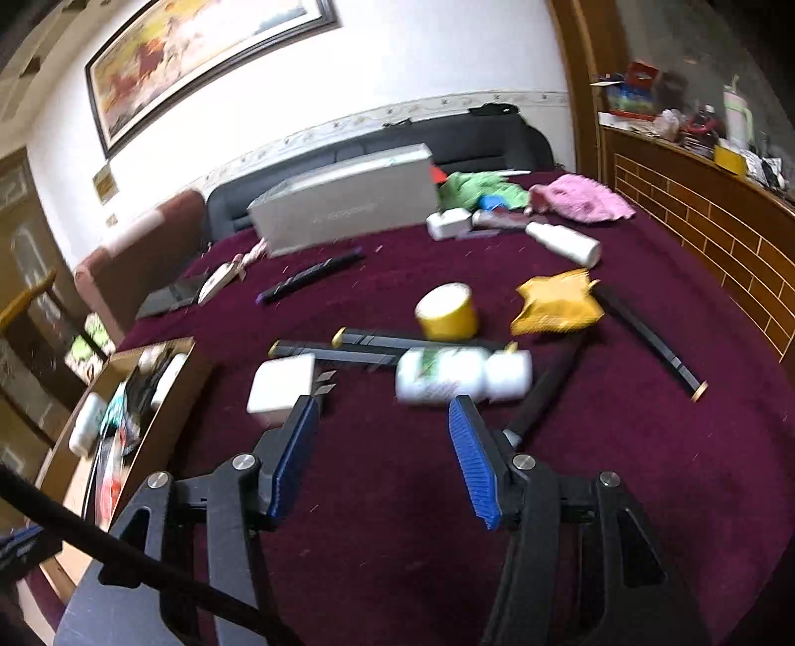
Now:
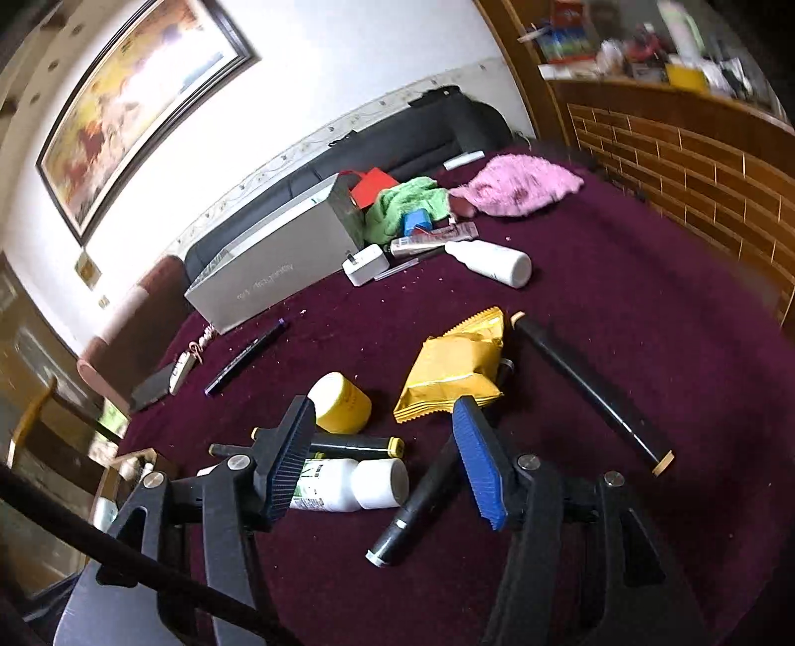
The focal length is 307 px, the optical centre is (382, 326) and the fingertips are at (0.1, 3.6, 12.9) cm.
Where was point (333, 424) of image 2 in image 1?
[450, 326]
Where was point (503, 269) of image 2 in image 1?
[581, 250]
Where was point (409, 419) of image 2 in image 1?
[522, 333]
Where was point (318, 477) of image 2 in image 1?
[452, 360]
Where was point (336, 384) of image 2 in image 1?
[461, 292]
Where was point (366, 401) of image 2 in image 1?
[477, 315]
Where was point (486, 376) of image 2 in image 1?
[588, 305]
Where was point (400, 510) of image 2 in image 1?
[522, 403]
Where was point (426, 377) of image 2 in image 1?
[545, 295]
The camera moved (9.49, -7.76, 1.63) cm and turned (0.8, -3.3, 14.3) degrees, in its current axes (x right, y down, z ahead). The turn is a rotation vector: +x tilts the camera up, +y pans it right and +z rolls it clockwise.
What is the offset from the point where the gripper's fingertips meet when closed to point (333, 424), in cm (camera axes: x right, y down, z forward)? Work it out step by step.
Same point in image 1: (450, 326)
Lens distortion: small
With the camera's turn undone = (450, 326) rotated by (-0.8, 3.3, -14.3) degrees = (467, 311)
Parallax in x = 467 - 333 = 134 px
Pixels from centre = 467 - 382 = 85 px
Depth = (focal length · move right - pixels from centre · move ahead) / parallax = (307 · 9.49 - 85 · 1.63) / 134 = (2913.43 - 138.55) / 134 = 2774.88 / 134 = 20.7 cm
Right of the camera ≈ -3.5 cm
Down from the camera ≈ 6.9 cm
From the fingertips = (right, down, depth) - fingertips = (-3.5, 6.9, 20.7) - (0.1, 3.6, 12.9) = (-3.6, 3.3, 7.8) cm
Would the fingertips close on that exact spot? no
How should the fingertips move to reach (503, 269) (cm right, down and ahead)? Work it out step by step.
Same point in image 1: (581, 250)
Lens distortion: too large to triangulate
Depth ≈ 23.1 cm
Right of the camera ≈ 9.8 cm
Down from the camera ≈ -4.7 cm
From the fingertips = (right, down, depth) - fingertips = (9.8, -4.7, 23.1) - (0.1, 3.6, 12.9) = (9.7, -8.3, 10.2) cm
Would the fingertips close on that exact spot? no
